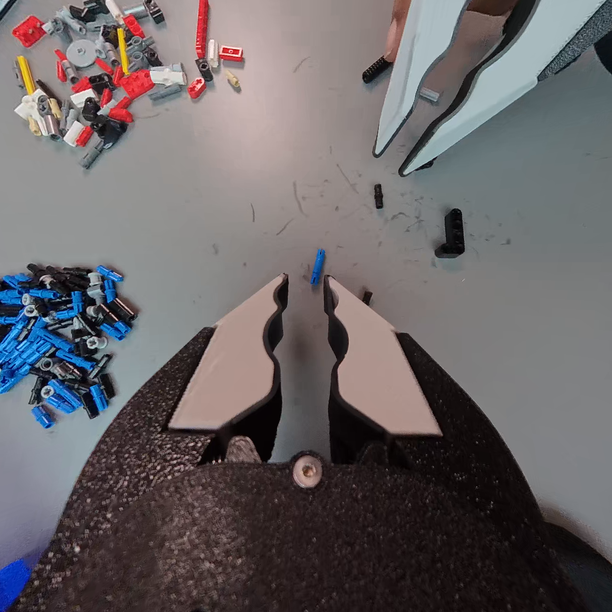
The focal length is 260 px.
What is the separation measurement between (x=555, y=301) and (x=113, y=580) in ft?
0.756

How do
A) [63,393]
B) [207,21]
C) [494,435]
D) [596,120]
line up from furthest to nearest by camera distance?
1. [207,21]
2. [596,120]
3. [63,393]
4. [494,435]

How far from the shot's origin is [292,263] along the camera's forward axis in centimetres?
17.2

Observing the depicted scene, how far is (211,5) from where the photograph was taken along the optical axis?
0.205 metres

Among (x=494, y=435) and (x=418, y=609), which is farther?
(x=494, y=435)

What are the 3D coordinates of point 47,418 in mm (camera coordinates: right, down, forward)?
(-155, 68, 154)

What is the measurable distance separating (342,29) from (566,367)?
288 millimetres

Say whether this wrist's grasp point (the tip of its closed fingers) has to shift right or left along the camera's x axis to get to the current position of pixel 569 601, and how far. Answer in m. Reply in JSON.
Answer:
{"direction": "right", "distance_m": 0.041}

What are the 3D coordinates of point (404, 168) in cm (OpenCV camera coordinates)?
(5.8, -8.1, 15.1)

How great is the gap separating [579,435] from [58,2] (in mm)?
486

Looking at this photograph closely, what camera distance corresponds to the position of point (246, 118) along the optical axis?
7.46 inches

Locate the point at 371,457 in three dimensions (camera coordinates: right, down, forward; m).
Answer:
(0.015, 0.034, 0.057)

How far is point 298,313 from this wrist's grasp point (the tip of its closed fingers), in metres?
0.025

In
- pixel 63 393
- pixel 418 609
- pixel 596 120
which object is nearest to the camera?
pixel 418 609

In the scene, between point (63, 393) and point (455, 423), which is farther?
point (63, 393)

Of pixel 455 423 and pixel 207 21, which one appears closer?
pixel 455 423

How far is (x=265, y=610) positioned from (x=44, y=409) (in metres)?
0.199

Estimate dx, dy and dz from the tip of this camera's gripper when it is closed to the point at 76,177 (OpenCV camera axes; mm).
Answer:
(-164, -77, 31)

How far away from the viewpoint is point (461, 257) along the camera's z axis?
0.170m

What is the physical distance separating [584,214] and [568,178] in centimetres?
2.8

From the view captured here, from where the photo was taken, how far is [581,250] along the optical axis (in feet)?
0.554

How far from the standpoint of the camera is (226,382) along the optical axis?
0.075 m

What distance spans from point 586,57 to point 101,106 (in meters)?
0.360

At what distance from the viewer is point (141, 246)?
0.175m

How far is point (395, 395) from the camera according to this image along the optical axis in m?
0.072

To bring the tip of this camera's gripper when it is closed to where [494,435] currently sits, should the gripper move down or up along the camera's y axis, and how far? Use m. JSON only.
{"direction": "down", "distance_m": 0.046}

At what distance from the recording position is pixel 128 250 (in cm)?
17.5
